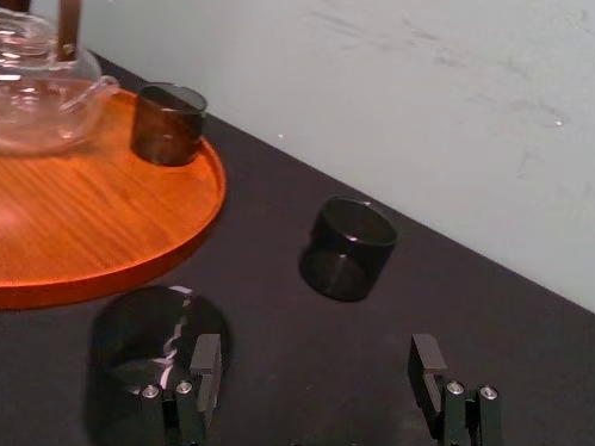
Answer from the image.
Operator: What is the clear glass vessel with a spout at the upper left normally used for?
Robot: It is normally used for brewing and pouring tea.
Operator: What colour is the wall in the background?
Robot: The wall is a pale grey or off-white.
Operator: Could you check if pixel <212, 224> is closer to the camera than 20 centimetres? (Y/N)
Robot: N
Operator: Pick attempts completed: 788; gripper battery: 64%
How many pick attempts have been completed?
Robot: 788 pick attempts have been completed.
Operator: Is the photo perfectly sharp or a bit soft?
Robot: A bit soft and grainy
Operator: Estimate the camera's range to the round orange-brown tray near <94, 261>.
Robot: 32.0 centimetres
